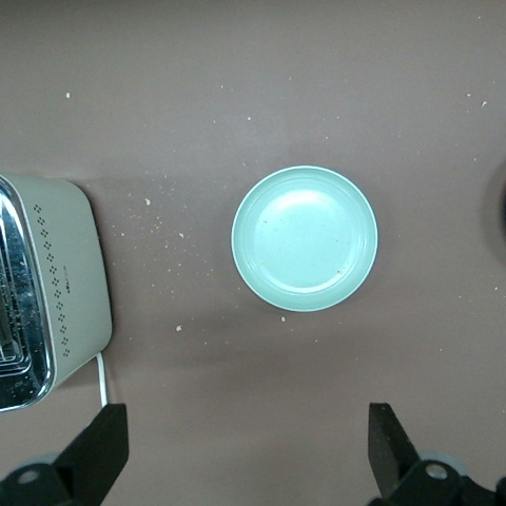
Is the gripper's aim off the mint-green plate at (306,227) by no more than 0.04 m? no
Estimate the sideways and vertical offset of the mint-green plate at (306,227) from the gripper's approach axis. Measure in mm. right: 53 mm, up: 68 mm
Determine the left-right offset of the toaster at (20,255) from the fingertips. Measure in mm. left: 239 mm
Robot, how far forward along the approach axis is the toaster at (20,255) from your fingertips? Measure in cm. 23.7 cm
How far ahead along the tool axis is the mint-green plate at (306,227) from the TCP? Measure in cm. 41.6 cm
